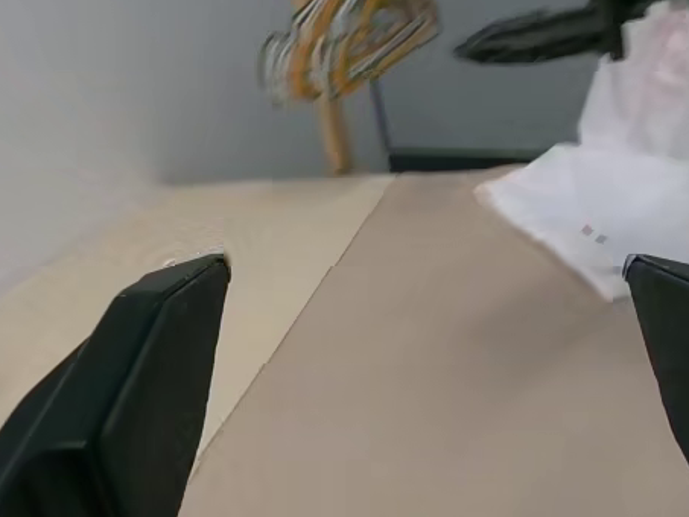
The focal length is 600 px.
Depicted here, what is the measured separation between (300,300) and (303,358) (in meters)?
0.084

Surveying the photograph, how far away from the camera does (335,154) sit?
2.575 ft

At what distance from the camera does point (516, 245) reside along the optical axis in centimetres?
55.1

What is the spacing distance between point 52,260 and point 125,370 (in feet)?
2.442

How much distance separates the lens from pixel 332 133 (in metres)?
0.770

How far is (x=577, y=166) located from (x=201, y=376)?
651 millimetres

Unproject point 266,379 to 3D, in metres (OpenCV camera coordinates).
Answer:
(-0.057, 0.089, 0.448)

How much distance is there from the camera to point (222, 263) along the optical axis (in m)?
0.100

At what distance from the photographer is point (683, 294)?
0.279 ft

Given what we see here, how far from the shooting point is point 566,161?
681 mm

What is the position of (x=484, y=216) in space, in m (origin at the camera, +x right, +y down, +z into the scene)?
(0.145, -0.044, 0.620)

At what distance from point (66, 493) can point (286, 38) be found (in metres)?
0.651

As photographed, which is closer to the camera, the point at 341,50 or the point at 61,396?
the point at 61,396

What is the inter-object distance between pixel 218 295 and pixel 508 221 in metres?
0.537

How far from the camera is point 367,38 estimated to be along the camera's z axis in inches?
25.90

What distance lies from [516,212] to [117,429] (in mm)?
587

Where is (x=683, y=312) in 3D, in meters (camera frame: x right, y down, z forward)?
(0.049, 0.008, 0.085)

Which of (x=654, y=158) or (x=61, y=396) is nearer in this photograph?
(x=61, y=396)

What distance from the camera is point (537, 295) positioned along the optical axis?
47.5 centimetres

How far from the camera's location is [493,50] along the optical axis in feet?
0.979
